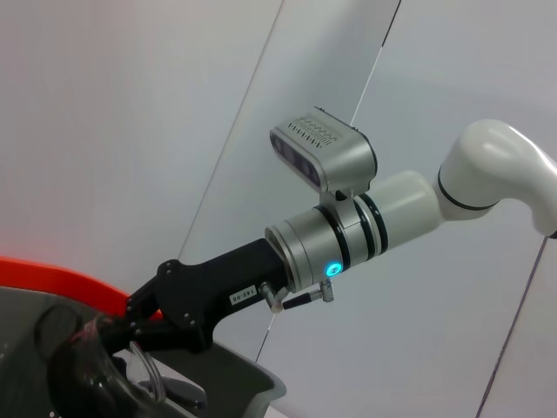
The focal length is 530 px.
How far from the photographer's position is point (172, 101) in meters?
0.575

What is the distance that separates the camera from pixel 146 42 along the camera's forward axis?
51.7cm

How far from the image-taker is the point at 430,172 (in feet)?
3.014

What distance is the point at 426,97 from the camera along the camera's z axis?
3.051 feet

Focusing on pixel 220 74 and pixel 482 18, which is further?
pixel 482 18

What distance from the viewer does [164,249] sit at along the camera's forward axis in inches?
25.61

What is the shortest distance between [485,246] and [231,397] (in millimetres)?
600

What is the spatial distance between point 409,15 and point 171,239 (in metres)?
0.601

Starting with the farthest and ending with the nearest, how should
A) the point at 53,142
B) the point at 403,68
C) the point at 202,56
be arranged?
the point at 403,68 > the point at 202,56 > the point at 53,142

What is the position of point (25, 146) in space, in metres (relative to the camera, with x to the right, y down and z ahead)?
(-0.205, -0.055, 0.444)

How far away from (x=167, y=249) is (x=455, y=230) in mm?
501

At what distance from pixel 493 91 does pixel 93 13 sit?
683mm

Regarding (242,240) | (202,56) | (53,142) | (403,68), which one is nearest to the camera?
(53,142)

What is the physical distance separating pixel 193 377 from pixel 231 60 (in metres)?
0.374

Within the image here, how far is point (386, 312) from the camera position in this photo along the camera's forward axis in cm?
92.2

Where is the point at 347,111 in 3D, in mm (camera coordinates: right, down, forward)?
(139, -186, 984)

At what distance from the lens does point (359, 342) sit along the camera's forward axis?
933 mm

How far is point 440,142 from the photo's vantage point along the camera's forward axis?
0.920m

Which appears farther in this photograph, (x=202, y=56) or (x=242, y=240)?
(x=242, y=240)

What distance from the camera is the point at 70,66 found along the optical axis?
0.456 meters

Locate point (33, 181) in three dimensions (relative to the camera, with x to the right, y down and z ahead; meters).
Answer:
(-0.206, -0.027, 0.461)

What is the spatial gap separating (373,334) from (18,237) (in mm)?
637
